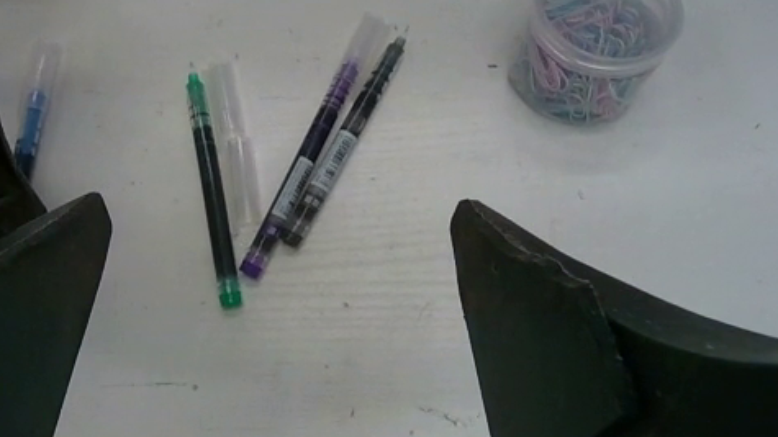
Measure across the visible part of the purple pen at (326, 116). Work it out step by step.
Actual size ≈ 14.1 cm
Opposite edges: (245, 273), (379, 18)
Size in pixels = √((379 - 245)² + (273 - 18)²) = 288 px
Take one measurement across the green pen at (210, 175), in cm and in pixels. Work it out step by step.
Actual size ≈ 11.8 cm
Opposite edges: (194, 70), (232, 308)
Size in pixels = √((232 - 194)² + (308 - 70)²) = 241 px
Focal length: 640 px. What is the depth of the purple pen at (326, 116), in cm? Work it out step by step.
Distance = focal length · actual size / size in pixels = 640 · 14.1 / 288 = 31.3 cm
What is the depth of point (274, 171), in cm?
30.3
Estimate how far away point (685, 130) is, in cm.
29.2
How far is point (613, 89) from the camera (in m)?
0.27
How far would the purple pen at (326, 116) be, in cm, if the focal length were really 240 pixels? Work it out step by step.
Distance = focal length · actual size / size in pixels = 240 · 14.1 / 288 = 11.8 cm
